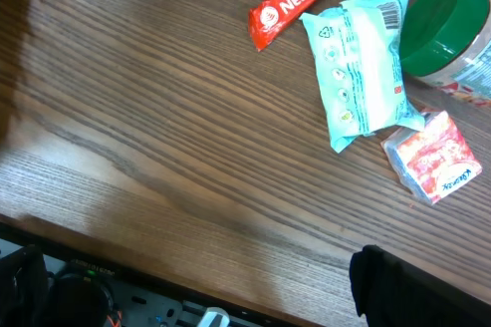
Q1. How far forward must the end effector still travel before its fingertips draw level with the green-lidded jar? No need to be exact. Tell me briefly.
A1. About 158 mm along the axis.

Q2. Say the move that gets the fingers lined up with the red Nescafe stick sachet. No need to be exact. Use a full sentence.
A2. Move 66 mm right and 59 mm up to align with the red Nescafe stick sachet.

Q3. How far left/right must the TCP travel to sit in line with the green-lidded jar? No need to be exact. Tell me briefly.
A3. Close to 178 mm right.

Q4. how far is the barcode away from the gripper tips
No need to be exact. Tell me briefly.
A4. Roughly 248 mm.

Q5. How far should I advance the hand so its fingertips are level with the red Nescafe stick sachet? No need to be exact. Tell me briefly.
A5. Approx. 217 mm.

